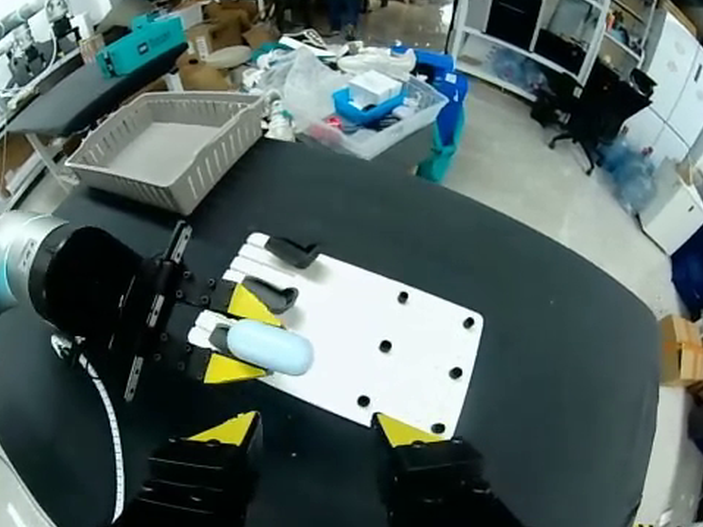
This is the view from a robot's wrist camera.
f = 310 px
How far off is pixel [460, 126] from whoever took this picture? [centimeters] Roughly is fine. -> ~128 cm
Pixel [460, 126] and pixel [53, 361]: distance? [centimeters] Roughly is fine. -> ~157 cm
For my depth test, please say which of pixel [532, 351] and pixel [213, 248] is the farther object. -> pixel [213, 248]
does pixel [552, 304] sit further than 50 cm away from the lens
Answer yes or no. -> no
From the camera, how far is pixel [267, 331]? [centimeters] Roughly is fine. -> ~15 cm
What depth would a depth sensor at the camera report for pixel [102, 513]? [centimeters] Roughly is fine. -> ~17 cm
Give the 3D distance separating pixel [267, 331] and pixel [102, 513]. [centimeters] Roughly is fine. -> ~34 cm
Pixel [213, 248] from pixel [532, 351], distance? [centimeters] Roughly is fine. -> ~42 cm
